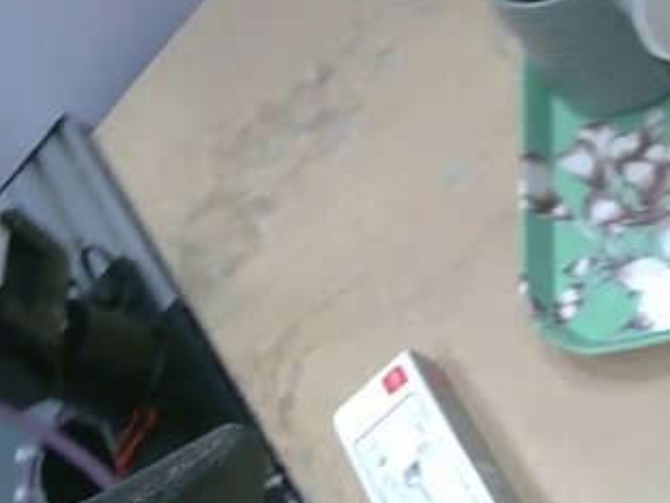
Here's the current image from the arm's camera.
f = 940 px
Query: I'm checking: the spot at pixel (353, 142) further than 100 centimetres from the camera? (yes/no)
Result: No.
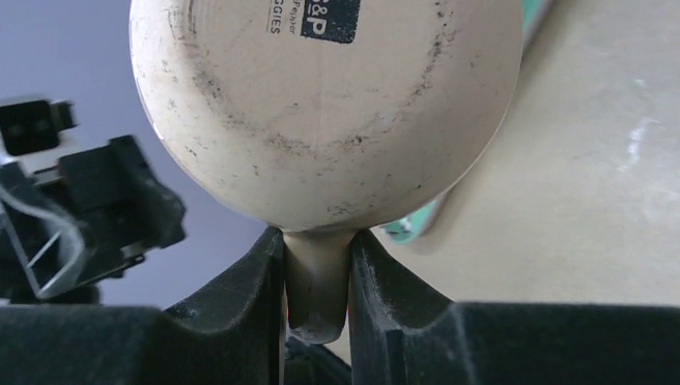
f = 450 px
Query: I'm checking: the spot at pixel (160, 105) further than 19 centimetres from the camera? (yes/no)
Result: No.
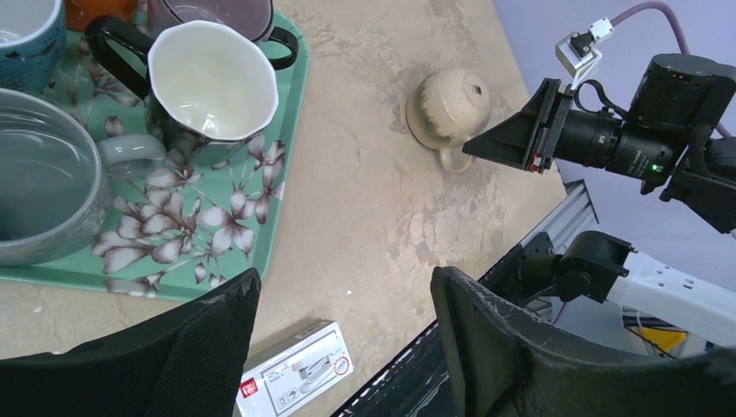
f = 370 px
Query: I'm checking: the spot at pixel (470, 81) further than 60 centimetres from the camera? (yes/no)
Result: No.
